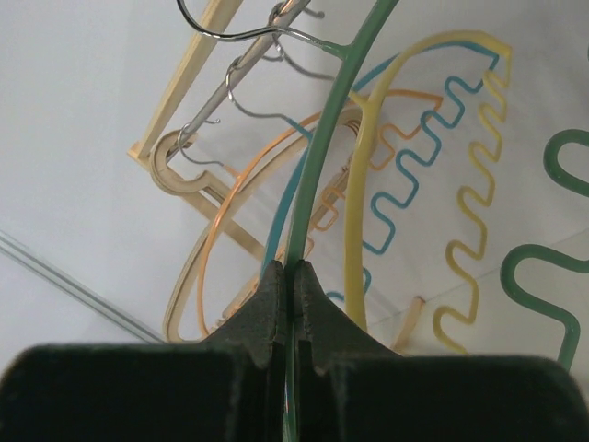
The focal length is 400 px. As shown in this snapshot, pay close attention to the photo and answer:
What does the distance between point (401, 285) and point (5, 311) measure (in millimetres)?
886

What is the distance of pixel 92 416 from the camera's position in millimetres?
30

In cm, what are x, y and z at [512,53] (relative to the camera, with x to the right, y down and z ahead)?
(28.2, -21.6, 50.8)

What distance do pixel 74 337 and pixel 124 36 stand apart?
29.26 inches

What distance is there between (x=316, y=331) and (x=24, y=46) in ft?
2.456

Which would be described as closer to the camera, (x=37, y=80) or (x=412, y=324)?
(x=37, y=80)

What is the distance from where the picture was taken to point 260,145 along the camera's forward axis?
2.166 ft

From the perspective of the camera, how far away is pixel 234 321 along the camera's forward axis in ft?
0.291

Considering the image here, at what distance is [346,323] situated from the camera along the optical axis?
87 mm

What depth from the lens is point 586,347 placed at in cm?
52.0

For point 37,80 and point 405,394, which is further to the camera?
point 37,80

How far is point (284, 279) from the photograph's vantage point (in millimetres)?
124

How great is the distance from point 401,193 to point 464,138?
133 mm

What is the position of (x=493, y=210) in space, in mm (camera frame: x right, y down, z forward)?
(330, -17, 653)

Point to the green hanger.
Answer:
(297, 212)

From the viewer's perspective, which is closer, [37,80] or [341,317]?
[341,317]

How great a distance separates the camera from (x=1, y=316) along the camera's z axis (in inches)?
35.02

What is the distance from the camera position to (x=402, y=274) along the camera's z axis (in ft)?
2.564
